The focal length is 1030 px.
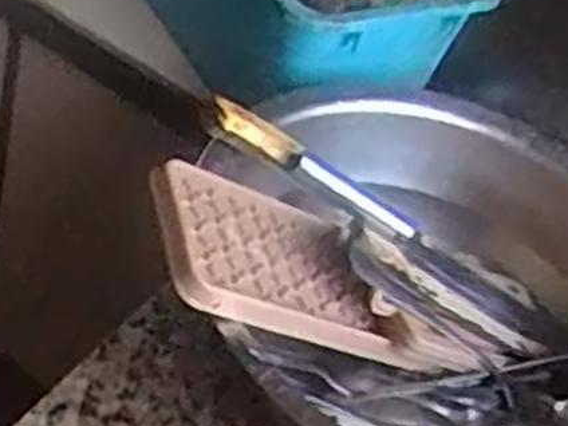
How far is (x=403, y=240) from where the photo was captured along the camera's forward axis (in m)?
0.659

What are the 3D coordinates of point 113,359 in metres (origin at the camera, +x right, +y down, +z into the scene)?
(-0.105, 0.090, 0.626)

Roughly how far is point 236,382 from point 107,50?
346 millimetres

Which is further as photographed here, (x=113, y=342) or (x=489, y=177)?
(x=489, y=177)

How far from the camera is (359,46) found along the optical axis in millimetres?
735

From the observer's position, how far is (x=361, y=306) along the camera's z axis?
623mm

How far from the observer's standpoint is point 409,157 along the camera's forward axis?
76.3 cm

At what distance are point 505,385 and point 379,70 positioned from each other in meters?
0.261

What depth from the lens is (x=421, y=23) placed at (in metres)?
0.758

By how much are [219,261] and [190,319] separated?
10.4 centimetres

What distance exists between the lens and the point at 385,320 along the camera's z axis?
616mm

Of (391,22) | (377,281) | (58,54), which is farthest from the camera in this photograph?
(58,54)

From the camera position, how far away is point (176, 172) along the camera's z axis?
0.571 meters

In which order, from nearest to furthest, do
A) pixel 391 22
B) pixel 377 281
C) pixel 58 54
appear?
pixel 377 281, pixel 391 22, pixel 58 54

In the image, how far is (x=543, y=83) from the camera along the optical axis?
88.6 centimetres

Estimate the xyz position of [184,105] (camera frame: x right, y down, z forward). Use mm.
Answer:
(-80, -87, 823)

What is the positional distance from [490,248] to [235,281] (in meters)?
0.253

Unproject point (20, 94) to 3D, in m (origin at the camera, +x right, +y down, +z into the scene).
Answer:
(-0.244, -0.111, 0.932)

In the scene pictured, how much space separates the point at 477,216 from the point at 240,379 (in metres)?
0.224

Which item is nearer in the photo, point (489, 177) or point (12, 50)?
point (489, 177)

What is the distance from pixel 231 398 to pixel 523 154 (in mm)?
271

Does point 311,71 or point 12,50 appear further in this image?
point 12,50

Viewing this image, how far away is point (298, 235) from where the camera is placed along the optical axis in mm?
637
